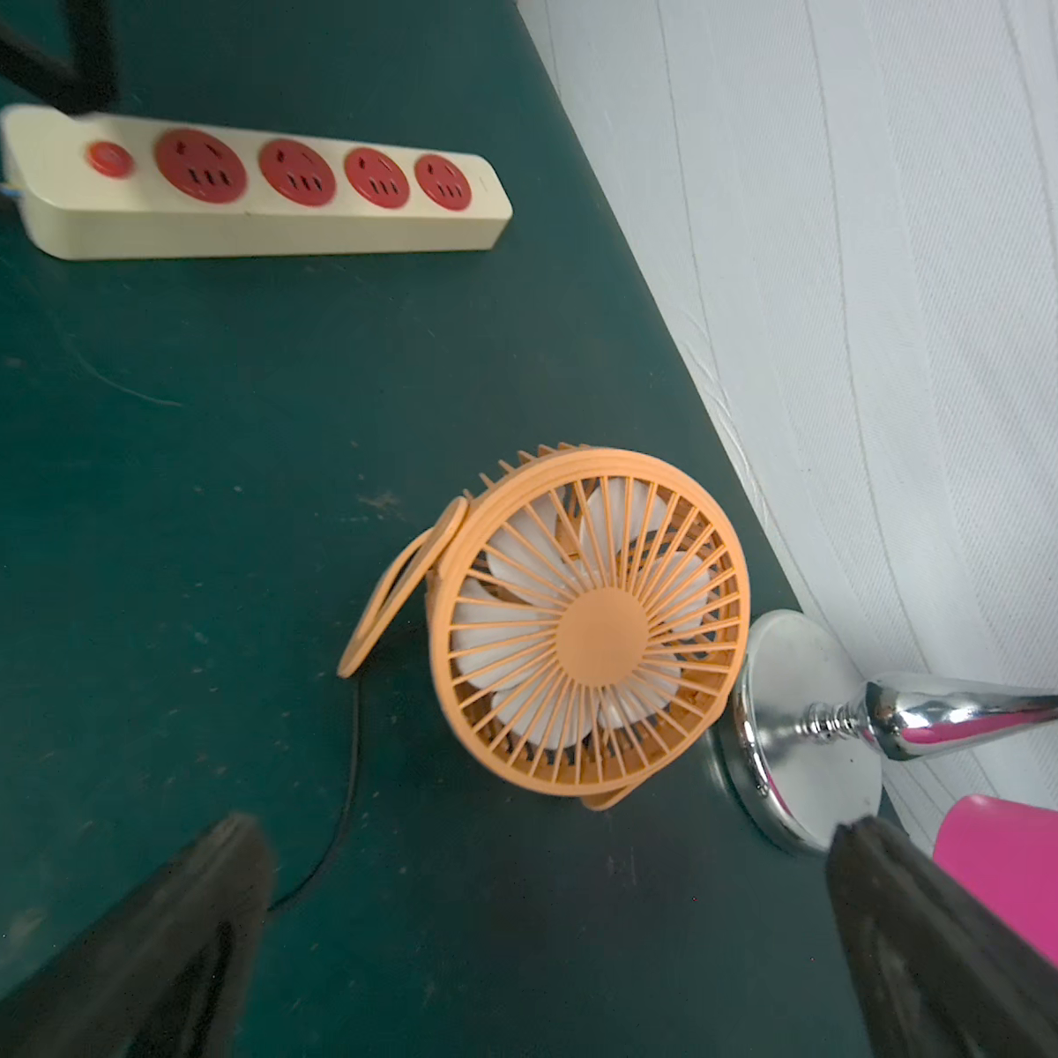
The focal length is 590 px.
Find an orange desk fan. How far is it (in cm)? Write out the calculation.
Pixel: (581, 570)
Opposite edges: (478, 759), (665, 463)
Span in the image = √((665 - 478)² + (759 - 463)²) = 350 px
True span ≈ 12.8 cm
Depth = focal length × true span / span in the image = 590 × 12.8 / 350 = 21.6 cm
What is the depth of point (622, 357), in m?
0.483
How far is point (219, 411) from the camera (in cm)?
27.4
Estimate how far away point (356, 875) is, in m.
0.240
